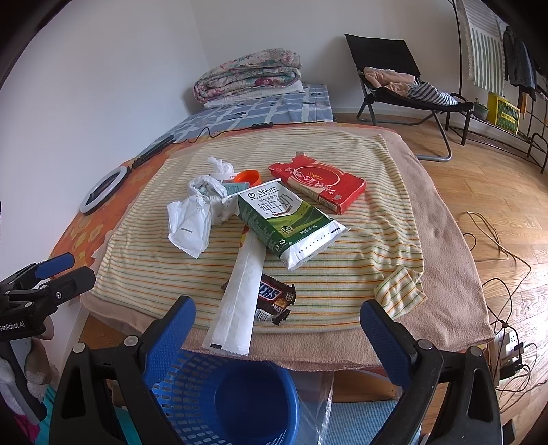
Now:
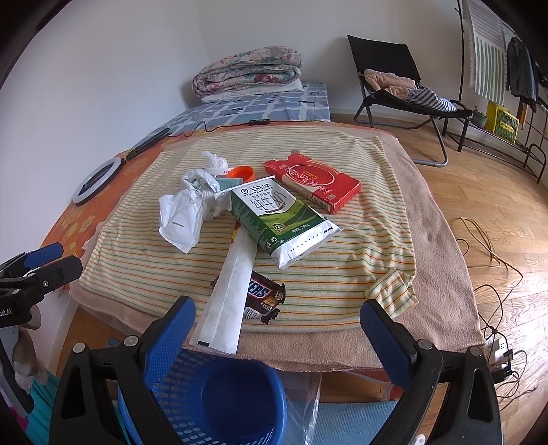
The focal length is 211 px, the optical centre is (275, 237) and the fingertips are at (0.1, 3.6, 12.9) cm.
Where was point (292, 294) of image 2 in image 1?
[302, 295]
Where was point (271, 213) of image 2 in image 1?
[279, 216]
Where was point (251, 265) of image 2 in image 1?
[260, 268]
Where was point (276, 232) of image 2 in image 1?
[284, 234]
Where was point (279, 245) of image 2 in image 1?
[287, 247]
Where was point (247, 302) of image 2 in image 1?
[258, 304]
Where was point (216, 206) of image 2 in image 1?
[224, 211]
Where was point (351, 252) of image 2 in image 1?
[359, 251]
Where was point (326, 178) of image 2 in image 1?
[332, 179]
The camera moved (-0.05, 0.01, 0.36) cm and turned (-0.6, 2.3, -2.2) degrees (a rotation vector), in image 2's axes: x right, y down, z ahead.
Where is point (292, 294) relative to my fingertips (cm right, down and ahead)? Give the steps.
Match in image 1: (302, 295)
Lens distortion: small
Without the rotation = (302, 295) rotated by (0.6, -2.3, 2.2) degrees = (291, 293)
Parallax in x = 291 − 292 = -1 px, too small to triangulate
Depth ≈ 21.9 cm
Right of the camera ≈ 1.8 cm
Down from the camera ≈ 6.1 cm
Offset = (right, down, depth) − fingertips = (1.8, 6.1, 21.9) − (0.1, 3.6, 12.9) = (1.7, 2.5, 9.0) cm
Between the fingers? no
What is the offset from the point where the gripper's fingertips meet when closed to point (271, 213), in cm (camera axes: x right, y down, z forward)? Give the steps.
Match in image 1: (279, 216)
Lens distortion: small
Without the rotation = (279, 216) rotated by (0.6, -2.3, 2.2) degrees = (271, 214)
Parallax in y = 214 − 213 = 1 px, too small to triangulate
Depth ≈ 24.8 cm
Right of the camera = (x − centre x) × depth ÷ focal length = (271 − 275) × 24.8 ÷ 211 = -0.5 cm
Down from the camera = (y − centre y) × depth ÷ focal length = (213 − 237) × 24.8 ÷ 211 = -2.8 cm
Offset = (right, down, depth) − fingertips = (-0.5, -2.8, 24.8) − (0.1, 3.6, 12.9) = (-0.6, -6.4, 11.9) cm
Between the fingers? no
